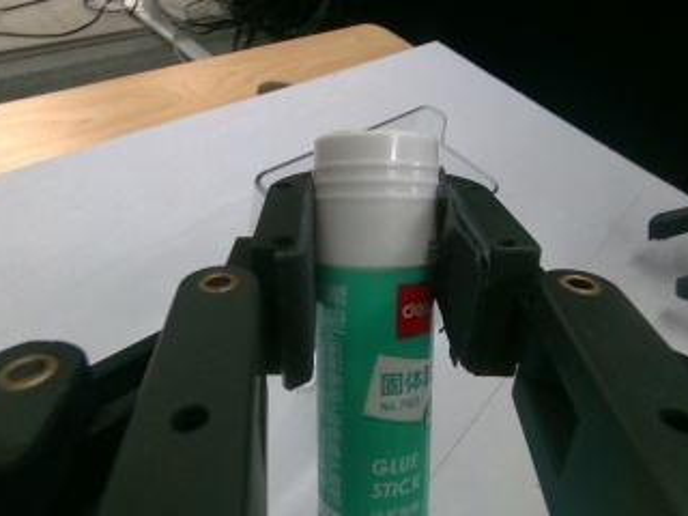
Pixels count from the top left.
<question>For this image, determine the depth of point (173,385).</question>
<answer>Approximately 5.2 cm.</answer>
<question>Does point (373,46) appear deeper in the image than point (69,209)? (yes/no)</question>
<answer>Yes.</answer>
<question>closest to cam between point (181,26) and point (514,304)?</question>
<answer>Point (514,304).</answer>
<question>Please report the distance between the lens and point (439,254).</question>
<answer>Approximately 9.2 cm.</answer>
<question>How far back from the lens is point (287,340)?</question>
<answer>Approximately 7.8 cm.</answer>
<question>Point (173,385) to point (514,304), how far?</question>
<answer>Approximately 5.4 cm.</answer>
